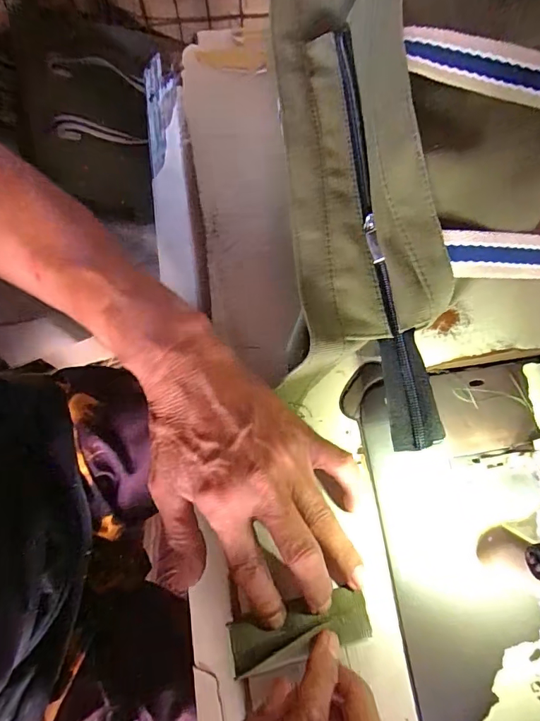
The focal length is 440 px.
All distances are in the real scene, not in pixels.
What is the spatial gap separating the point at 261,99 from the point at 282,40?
0.050 metres

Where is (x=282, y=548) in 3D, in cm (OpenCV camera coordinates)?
(0.7, 9.6, 22.1)

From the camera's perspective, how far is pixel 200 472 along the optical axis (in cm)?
22.8

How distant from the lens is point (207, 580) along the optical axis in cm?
28.2

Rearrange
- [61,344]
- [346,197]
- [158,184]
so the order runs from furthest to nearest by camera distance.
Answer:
1. [61,344]
2. [158,184]
3. [346,197]

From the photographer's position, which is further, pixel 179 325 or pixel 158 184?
pixel 158 184

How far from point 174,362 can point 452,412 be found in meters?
0.181

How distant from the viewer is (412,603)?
0.262 m

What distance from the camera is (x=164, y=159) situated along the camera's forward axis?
0.366m

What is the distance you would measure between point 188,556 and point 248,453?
0.235ft

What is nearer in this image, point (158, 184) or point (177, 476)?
point (177, 476)

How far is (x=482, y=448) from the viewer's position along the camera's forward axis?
0.917 ft

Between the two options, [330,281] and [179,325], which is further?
[330,281]

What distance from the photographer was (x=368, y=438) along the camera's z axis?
0.925 feet

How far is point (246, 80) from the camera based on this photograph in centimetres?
38.6

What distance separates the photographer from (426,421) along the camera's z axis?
0.806ft

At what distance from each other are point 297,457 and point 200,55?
34.4 centimetres

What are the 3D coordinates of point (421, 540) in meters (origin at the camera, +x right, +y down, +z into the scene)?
(0.096, 0.114, 0.271)

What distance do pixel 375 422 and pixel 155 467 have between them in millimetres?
139

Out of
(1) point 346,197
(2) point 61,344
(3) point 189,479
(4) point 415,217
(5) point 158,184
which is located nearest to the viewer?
(3) point 189,479

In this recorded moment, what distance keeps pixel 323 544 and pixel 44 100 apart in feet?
3.193

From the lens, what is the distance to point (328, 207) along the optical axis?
296 mm

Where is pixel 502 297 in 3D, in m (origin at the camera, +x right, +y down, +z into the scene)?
(0.166, -0.044, 0.311)
